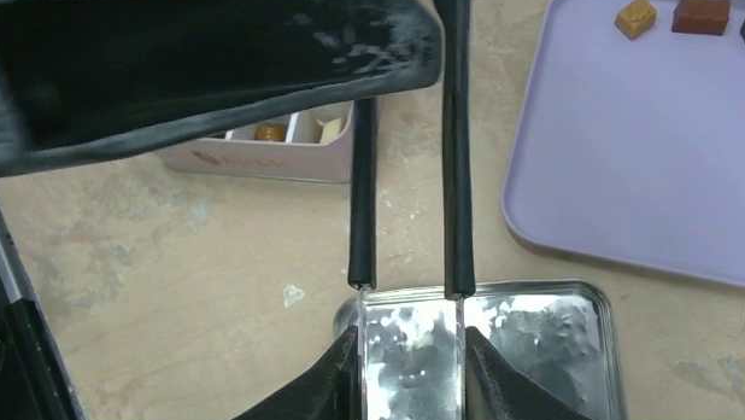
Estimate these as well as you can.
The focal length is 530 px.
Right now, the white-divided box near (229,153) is 0.290 m from the gripper tips.
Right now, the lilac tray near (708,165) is 0.307 m from the gripper tips.
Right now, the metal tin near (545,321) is 0.216 m from the gripper tips.
